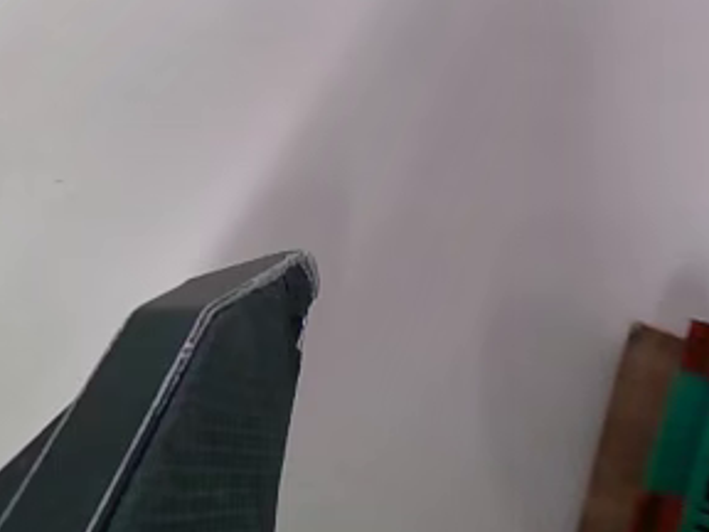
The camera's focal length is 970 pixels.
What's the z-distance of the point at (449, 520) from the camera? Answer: 10.5 cm
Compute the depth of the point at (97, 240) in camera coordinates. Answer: 12.4 cm
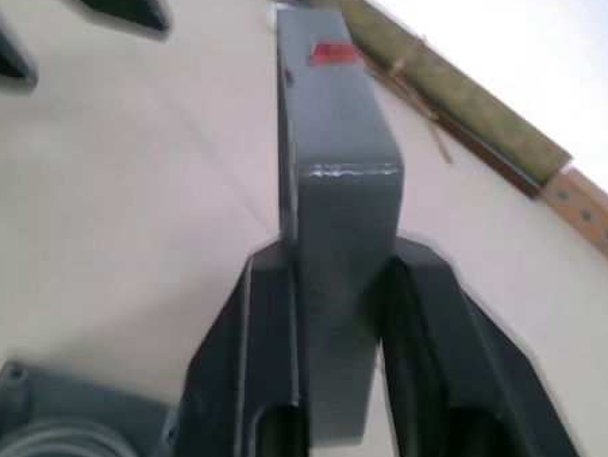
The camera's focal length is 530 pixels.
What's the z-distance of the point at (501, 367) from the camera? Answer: 6.6 cm
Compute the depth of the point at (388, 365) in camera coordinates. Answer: 8.6 cm
